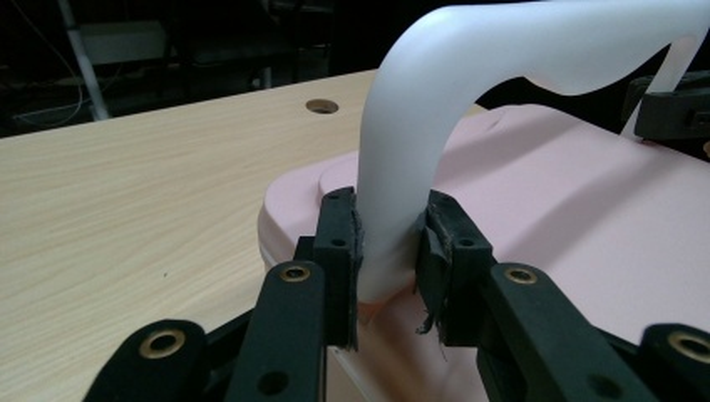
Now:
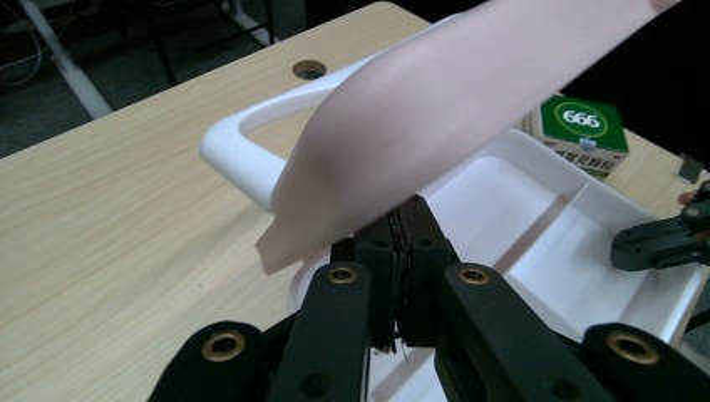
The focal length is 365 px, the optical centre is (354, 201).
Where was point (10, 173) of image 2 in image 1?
[4, 151]
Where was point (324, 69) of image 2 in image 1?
[336, 108]
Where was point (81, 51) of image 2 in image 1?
[117, 105]
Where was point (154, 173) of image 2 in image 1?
[148, 168]
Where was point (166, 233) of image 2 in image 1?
[144, 221]
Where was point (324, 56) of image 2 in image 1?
[337, 97]
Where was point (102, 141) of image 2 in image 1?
[106, 137]
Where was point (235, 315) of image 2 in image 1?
[196, 310]
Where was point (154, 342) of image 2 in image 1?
[95, 326]
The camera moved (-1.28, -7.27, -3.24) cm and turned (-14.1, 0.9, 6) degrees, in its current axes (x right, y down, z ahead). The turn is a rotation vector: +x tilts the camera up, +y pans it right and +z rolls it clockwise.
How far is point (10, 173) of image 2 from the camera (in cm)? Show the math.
Same point in image 1: (4, 151)
Lens distortion: small
With the camera's turn undone = (4, 151) rotated by (14.1, -0.9, -6) degrees = (-35, 94)
Shift in y = 94 − 173 = -79 px
Pixels from centre = 94 − 201 = -107 px
Depth = (focal length × move down − pixels from centre × move ahead) / shift = (365 × (-7.27) − (-107) × (-3.24)) / (-79) = (-2653.55 − 346.68) / (-79) = -3000.23 / (-79) = 38.0 cm
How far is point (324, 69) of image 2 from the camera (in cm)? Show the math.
Same point in image 1: (336, 108)
Lens distortion: small
With the camera's turn undone = (336, 108) rotated by (14.1, -0.9, -6) degrees = (312, 7)
Shift in y = 7 − 69 = -62 px
Pixels from centre = 7 − 201 = -194 px
Depth = (focal length × move down − pixels from centre × move ahead) / shift = (365 × (-7.27) − (-194) × (-3.24)) / (-62) = (-2653.55 − 628.56) / (-62) = -3282.11 / (-62) = 52.9 cm
